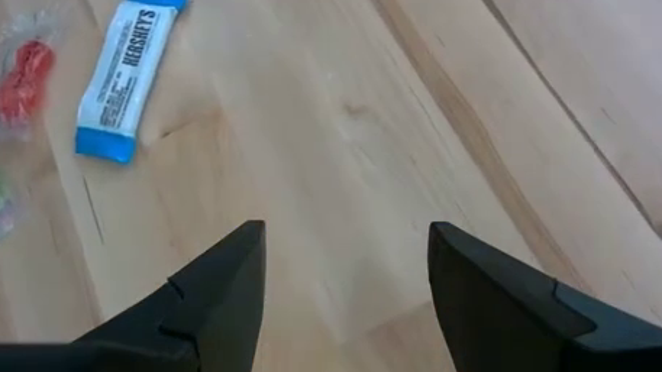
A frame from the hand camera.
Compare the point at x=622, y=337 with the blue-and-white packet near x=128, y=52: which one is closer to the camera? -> The closer one is the point at x=622, y=337.
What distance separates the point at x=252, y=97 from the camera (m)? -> Around 0.223 m.
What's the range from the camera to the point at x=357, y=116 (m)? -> It's about 0.213 m away.
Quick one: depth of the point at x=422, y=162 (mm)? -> Around 204 mm.
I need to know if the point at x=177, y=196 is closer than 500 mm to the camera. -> Yes.
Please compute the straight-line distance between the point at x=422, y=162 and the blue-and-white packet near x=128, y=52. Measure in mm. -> My estimate is 152 mm.
